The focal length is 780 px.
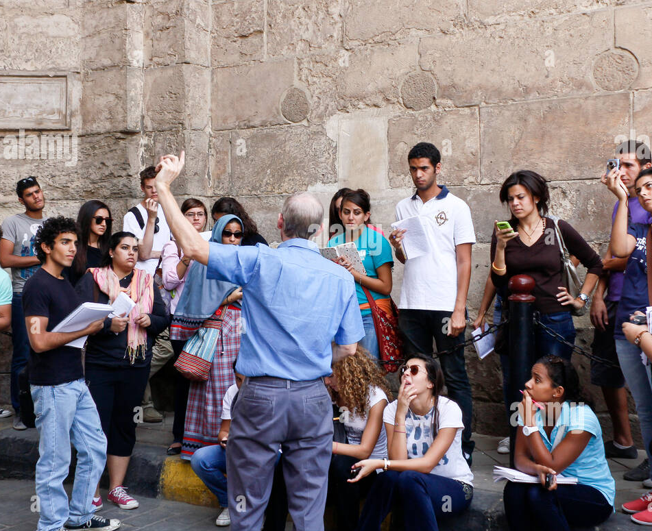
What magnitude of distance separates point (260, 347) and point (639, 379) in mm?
2153

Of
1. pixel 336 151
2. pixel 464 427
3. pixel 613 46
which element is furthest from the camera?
pixel 336 151

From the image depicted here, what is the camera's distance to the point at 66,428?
4356 millimetres

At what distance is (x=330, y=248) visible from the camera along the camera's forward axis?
495 cm

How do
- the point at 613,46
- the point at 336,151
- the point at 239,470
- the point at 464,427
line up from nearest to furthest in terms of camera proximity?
the point at 239,470 → the point at 464,427 → the point at 613,46 → the point at 336,151

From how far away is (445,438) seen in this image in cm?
394

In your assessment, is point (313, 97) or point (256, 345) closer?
point (256, 345)

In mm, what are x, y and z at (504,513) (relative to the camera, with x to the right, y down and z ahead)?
(919, 1275, 3960)

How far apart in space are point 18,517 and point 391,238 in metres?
2.95

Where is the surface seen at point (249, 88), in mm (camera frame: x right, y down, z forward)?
(-690, -1599, 7024)

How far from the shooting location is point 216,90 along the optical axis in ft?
23.7

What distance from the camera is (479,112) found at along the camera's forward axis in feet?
19.2

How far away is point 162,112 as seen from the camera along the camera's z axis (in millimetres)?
7171

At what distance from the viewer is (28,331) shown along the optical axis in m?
4.29

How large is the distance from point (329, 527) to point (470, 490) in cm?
99

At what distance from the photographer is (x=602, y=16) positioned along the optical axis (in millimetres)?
5355

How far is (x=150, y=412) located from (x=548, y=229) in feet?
11.9

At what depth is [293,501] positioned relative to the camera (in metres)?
3.37

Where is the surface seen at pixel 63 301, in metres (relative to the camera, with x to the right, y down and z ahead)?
(-1.49, 0.20, 4.44)

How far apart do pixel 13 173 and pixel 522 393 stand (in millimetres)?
5395

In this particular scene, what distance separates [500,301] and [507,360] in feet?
1.45

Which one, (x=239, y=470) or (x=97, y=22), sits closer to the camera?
(x=239, y=470)

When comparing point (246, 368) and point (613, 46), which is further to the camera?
point (613, 46)
